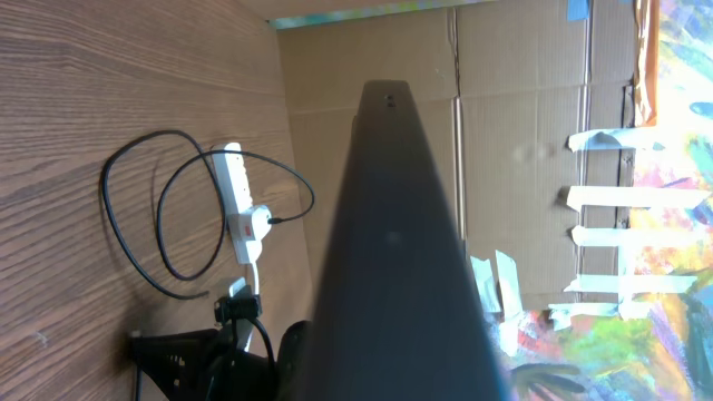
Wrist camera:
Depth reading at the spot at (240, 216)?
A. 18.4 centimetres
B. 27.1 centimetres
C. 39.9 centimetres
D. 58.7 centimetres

D. 58.7 centimetres

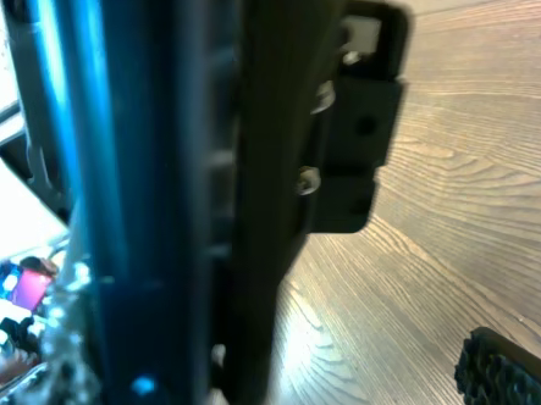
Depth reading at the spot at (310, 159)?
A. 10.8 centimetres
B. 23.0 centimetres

A. 10.8 centimetres

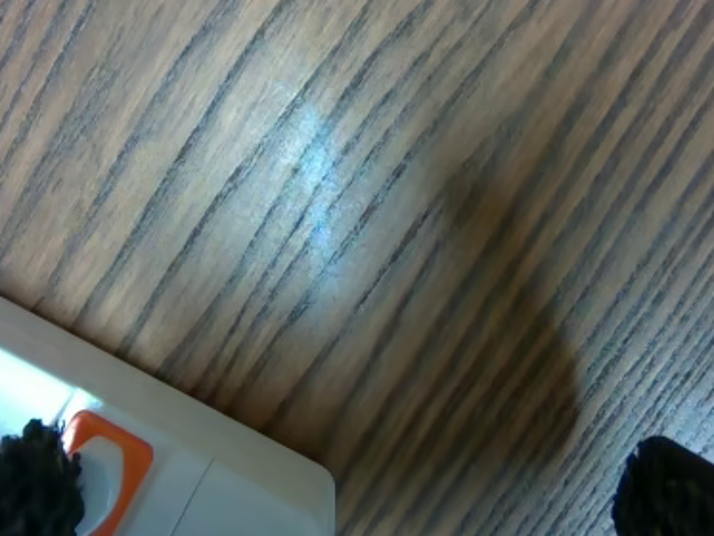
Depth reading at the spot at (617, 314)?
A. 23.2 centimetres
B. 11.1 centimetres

B. 11.1 centimetres

